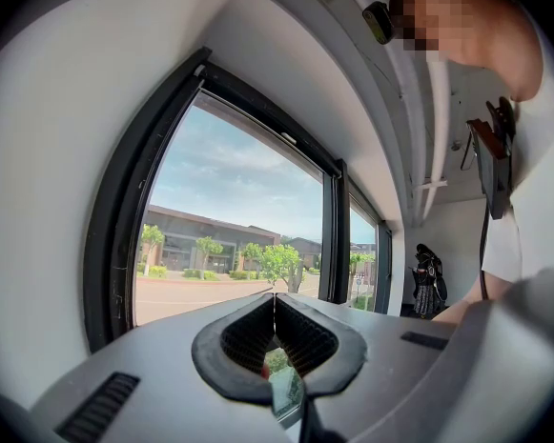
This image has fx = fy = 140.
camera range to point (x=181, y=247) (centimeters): 34.6
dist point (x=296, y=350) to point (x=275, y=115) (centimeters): 62.3
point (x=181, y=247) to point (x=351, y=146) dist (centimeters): 93.1
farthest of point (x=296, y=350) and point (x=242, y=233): point (x=242, y=233)
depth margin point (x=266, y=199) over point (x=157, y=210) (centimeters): 25.3
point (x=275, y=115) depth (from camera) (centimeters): 47.1
